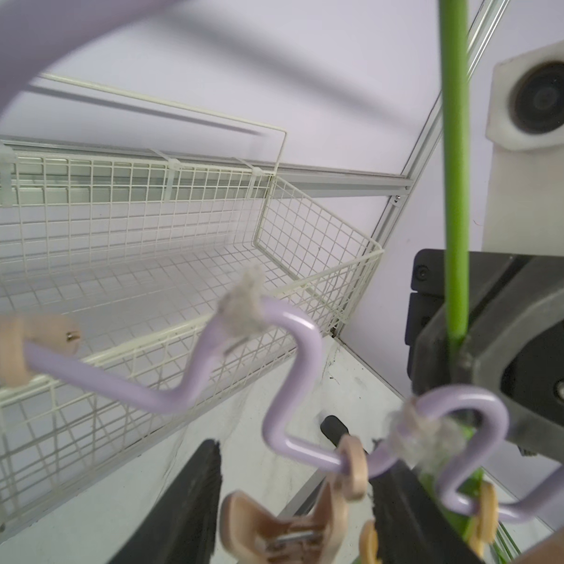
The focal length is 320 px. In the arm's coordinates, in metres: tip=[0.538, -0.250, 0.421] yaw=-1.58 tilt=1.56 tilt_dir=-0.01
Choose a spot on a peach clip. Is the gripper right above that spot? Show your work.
Peach clip: pixel (280, 532)
Going straight down, the gripper lands at: (300, 456)
Gap right in the image ≈ -0.001 m
Gap up in the image ≈ -0.013 m
Image right, in the arm's axes = (cos(yaw), sin(yaw)) = (cos(-1.58), sin(-1.58)) = (-0.009, -1.000)
Image up, in the arm's axes = (-sin(yaw), cos(yaw)) = (1.000, -0.009)
Move = gap right × image right + gap up × image up = -0.001 × (-0.009, -1.000) + (-0.013) × (1.000, -0.009) = (-0.013, 0.001) m
Target = tip + move = (0.538, -0.250) + (-0.013, 0.001) = (0.525, -0.249) m
Distance to move = √((-0.013)² + 0.001²) = 0.013 m
Lined up (within 0.02 m)? 0.013 < 0.02, so yes
